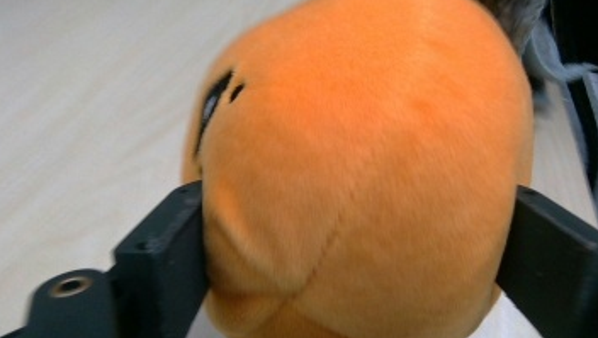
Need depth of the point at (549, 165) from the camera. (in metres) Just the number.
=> 0.200
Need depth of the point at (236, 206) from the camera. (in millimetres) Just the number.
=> 73
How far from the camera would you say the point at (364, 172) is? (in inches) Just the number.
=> 2.5
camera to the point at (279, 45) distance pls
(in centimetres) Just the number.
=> 8.1
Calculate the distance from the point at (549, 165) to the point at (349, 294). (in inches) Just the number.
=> 7.5
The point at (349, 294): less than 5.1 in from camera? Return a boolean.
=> True
